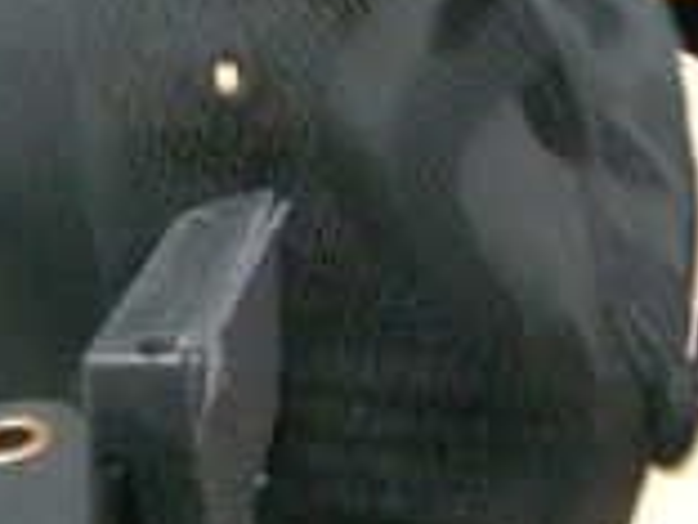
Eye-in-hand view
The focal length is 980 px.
> Check whether the distance from the camera to point (x=185, y=481) is below 30 mm.
no
> Check whether the distance from the camera to point (x=158, y=463) is below 100 mm.
yes
> Check whether the distance from the camera to point (x=360, y=521) is below 210 mm.
yes
> Check whether the distance from the camera to point (x=100, y=123) is below 200 mm.
yes
> Check whether the distance from the camera to point (x=557, y=288) is below 60 mm.
no
> Check whether the distance from the camera to point (x=270, y=199) is below 130 mm.
yes
> Tell me the distance from the camera to point (x=145, y=409). Measure in mm.
I'd estimate 71 mm.
> If I drew a straight line from point (x=360, y=521) to point (x=185, y=481), how long would it be? Measure in mm.
48 mm or so.
